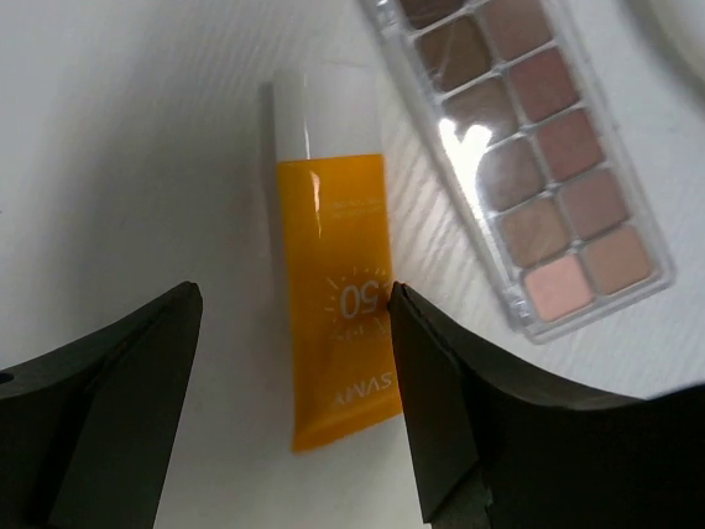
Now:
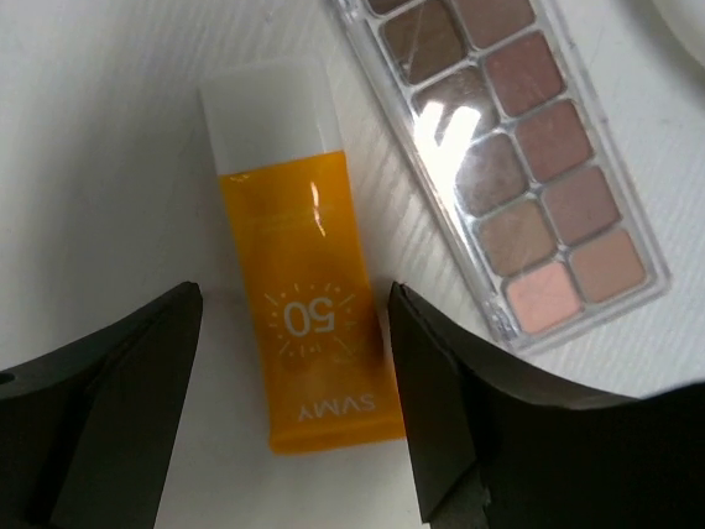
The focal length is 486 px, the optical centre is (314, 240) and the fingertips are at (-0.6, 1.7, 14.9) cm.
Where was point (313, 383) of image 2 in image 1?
[350, 367]
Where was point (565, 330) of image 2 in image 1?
[579, 318]
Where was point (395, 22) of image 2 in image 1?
[429, 36]
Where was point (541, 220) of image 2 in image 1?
[556, 216]
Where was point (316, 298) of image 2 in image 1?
[368, 281]
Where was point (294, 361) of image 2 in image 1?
[341, 345]
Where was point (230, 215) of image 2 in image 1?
[285, 203]
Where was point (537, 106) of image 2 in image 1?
[554, 114]
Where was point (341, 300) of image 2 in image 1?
[385, 283]
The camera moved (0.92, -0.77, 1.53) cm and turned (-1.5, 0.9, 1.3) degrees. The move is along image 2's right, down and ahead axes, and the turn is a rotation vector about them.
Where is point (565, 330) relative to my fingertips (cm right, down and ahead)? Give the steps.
In image 1: (579, 318)
Lens distortion: small
With the camera's turn undone = (579, 318) rotated by (1.5, -0.9, -1.3) degrees = (570, 299)
Parallax in y = 299 − 330 = -31 px
Pixels from centre = 299 − 240 = 59 px
Depth = (focal length × move down − pixels from centre × move ahead) / parallax = (486 × (-0.77) − 59 × 1.53) / (-31) = (-374.22 − 90.27) / (-31) = -464.49 / (-31) = 15.0 cm
Right of the camera = (x − centre x) × depth / focal length = (565 − 314) × 15.0 / 486 = 7.7 cm
Down from the camera = (y − centre y) × depth / focal length = (330 − 240) × 15.0 / 486 = 2.8 cm
Offset = (right, down, depth) − fingertips = (7.7, 2.8, 15.0) − (-0.6, 1.7, 14.9) = (8.3, 1.1, 0.1) cm
Between the fingers? no
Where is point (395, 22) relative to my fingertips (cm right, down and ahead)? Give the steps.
In image 1: (429, 36)
Lens distortion: small
With the camera's turn undone = (429, 36) rotated by (1.5, -0.9, -1.3) degrees = (417, 19)
Parallax in x = 417 − 395 = 22 px
Pixels from centre = 417 − 314 = 103 px
Depth = (focal length × move right − pixels from centre × move ahead) / parallax = (486 × 0.92 − 103 × 1.53) / 22 = (447.12 − 157.59) / 22 = 289.53 / 22 = 13.2 cm
Right of the camera = (x − centre x) × depth / focal length = (395 − 314) × 13.2 / 486 = 2.2 cm
Down from the camera = (y − centre y) × depth / focal length = (22 − 240) × 13.2 / 486 = -5.9 cm
Offset = (right, down, depth) − fingertips = (2.2, -5.9, 13.2) − (-0.6, 1.7, 14.9) = (2.8, -7.6, -1.7) cm
Between the fingers? no
